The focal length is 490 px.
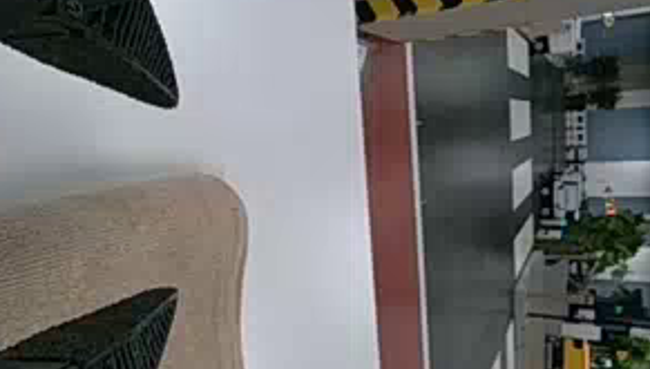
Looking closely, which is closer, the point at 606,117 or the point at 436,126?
the point at 436,126

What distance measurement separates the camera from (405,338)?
3.061 metres

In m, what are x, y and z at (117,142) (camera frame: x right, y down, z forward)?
(-0.117, -0.024, 0.282)

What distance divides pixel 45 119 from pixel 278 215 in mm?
198

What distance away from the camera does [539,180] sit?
8673 millimetres

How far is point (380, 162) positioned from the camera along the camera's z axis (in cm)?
275.9

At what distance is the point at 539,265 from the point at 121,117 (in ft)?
27.765

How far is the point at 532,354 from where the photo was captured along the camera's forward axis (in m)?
6.941

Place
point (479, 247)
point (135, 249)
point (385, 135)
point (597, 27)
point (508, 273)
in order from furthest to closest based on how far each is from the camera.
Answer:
point (597, 27) → point (508, 273) → point (479, 247) → point (385, 135) → point (135, 249)

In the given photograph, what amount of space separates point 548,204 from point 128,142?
956.0 centimetres

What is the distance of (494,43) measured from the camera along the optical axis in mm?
5454

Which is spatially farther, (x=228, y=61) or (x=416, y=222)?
(x=416, y=222)

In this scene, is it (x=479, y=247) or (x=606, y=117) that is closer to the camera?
(x=479, y=247)

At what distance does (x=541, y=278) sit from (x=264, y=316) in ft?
27.483

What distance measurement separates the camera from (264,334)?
1.293 feet

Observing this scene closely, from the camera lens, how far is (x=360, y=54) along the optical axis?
6.822 ft

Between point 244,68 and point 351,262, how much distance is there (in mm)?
240

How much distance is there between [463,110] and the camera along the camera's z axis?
13.874ft

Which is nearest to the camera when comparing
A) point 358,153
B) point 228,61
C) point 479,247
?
point 228,61

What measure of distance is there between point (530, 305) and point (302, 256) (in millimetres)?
7255

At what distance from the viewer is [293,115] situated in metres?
0.429

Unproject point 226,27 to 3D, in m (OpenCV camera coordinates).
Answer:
(-0.071, -0.114, 0.359)

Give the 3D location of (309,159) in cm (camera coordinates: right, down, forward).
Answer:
(-1.4, -2.2, 45.1)
